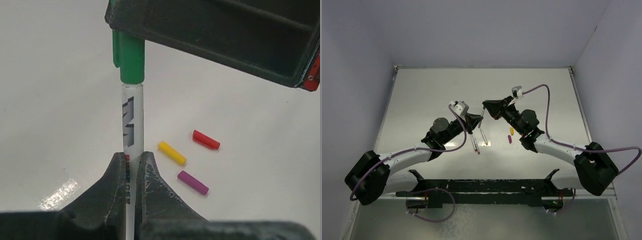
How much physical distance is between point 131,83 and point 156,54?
40.4 cm

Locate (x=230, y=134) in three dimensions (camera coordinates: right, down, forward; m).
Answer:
(0.108, 0.022, 0.448)

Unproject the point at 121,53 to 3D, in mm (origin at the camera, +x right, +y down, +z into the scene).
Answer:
(-17, -30, 128)

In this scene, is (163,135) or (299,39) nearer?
(299,39)

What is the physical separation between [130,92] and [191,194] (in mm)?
259

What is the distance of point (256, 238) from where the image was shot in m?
0.033

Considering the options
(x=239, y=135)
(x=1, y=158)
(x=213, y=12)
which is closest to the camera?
(x=213, y=12)

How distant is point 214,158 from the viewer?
0.411 metres

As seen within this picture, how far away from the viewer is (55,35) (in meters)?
0.485

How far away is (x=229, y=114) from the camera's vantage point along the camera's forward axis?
1.563ft

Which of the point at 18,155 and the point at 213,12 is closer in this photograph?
the point at 213,12

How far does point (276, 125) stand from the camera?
492 millimetres

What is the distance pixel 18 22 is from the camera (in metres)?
0.480

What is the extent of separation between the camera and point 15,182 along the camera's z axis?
313 millimetres

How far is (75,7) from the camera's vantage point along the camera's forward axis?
552 millimetres

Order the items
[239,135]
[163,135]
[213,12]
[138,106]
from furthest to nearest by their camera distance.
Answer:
[239,135]
[163,135]
[138,106]
[213,12]

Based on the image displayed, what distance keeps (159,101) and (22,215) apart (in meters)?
0.419

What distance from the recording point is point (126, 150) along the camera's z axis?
0.451 ft

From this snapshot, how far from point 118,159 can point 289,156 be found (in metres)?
0.392

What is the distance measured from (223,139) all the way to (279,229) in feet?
1.354

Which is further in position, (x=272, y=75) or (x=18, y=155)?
(x=18, y=155)

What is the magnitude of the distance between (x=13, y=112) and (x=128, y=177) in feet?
1.002

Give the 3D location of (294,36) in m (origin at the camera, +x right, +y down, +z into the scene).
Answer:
(0.055, -0.035, 0.120)
